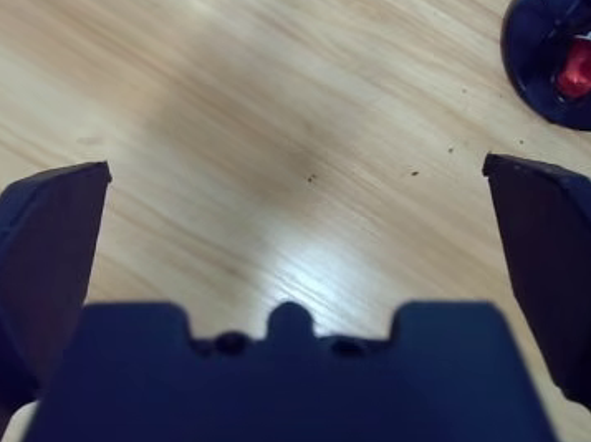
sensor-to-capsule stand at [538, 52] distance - 31 centimetres
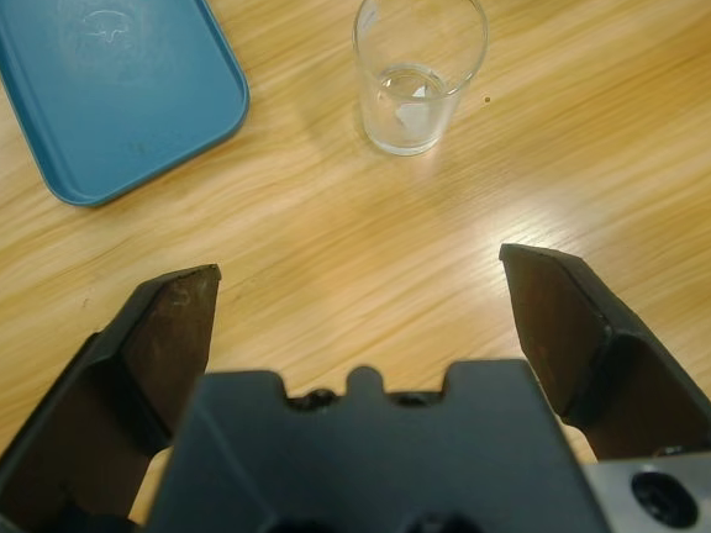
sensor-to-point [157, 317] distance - 8 centimetres
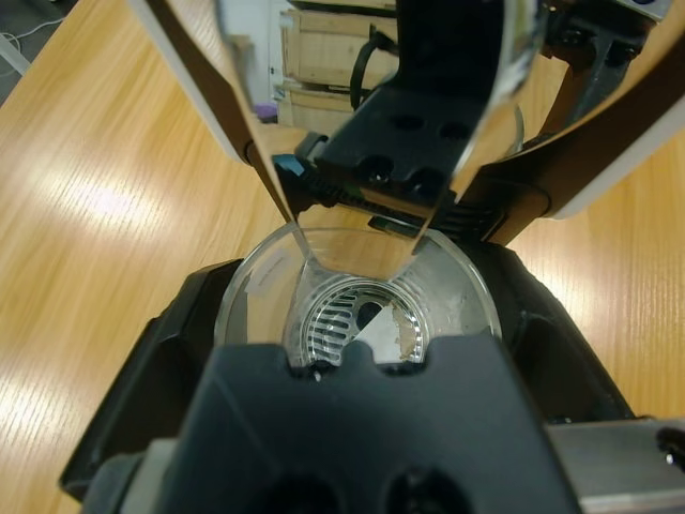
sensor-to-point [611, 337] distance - 18 centimetres
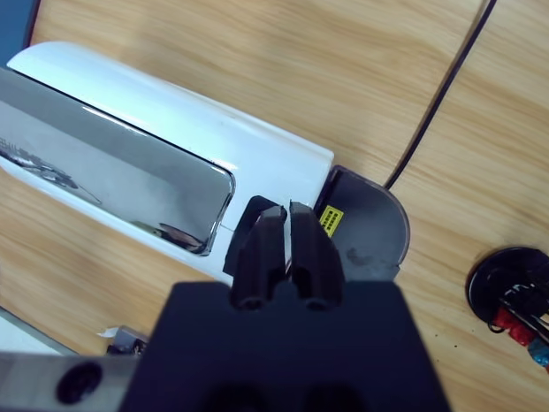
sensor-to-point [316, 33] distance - 31 centimetres
